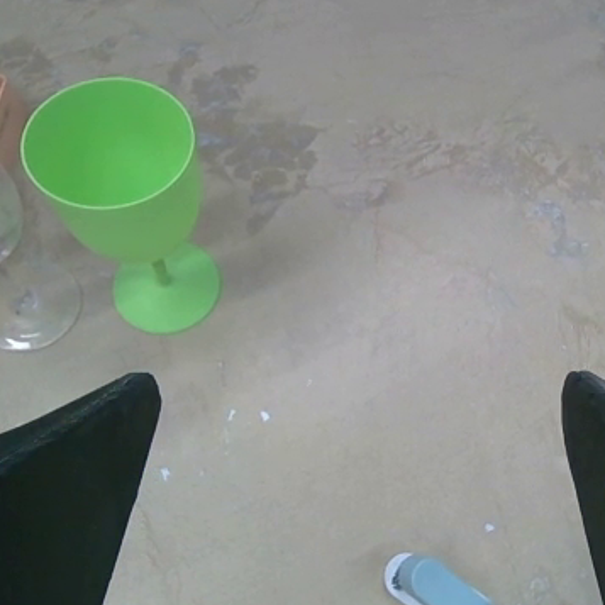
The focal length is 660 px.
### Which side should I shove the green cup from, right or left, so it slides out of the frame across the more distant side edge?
Left

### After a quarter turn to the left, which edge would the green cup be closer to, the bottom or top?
Bottom

